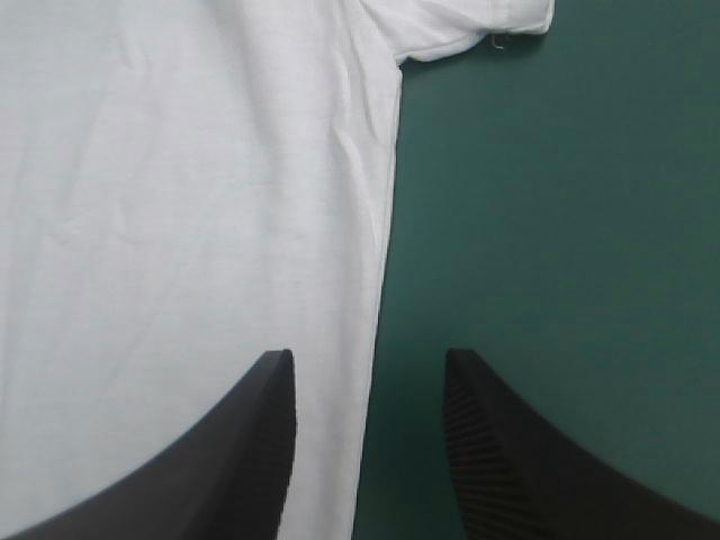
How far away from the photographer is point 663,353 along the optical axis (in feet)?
0.636

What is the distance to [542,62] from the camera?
22.9cm

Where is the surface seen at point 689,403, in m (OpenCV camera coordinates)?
(0.111, 0.054, 0.189)

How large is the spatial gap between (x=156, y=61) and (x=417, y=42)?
11.1cm

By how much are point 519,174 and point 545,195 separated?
0.013 metres

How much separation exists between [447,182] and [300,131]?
0.203 ft

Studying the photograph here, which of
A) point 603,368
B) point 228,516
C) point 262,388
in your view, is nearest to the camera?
point 228,516

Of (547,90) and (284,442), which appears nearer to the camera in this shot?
(284,442)

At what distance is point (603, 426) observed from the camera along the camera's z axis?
190 millimetres

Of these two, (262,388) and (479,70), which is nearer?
(262,388)

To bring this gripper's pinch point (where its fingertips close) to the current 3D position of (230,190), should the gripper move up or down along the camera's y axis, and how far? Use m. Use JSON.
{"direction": "up", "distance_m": 0.053}

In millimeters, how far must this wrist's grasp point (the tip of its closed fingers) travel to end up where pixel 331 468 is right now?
73

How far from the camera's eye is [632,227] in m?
0.207

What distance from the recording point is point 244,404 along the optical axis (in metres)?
0.094

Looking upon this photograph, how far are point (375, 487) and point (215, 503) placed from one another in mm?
138

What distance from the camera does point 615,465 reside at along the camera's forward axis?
0.186 metres

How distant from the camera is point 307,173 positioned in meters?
0.219

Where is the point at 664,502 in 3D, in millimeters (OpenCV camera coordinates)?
(36, 31, 66)

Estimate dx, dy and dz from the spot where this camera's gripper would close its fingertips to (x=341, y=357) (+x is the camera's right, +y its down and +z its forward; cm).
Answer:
(-0.7, 0.7, 7.2)

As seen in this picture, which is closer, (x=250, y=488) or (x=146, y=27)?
(x=250, y=488)

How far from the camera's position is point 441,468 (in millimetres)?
192

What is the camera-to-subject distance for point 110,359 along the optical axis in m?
0.208

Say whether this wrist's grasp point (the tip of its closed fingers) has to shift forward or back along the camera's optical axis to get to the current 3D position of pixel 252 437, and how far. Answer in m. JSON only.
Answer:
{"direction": "back", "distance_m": 0.036}

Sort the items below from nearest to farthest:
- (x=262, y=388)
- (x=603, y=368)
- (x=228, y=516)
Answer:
(x=228, y=516), (x=262, y=388), (x=603, y=368)

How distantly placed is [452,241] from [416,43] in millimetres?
86

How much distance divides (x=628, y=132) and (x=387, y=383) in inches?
5.26

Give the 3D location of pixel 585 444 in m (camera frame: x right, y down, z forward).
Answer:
(0.076, 0.068, 0.189)
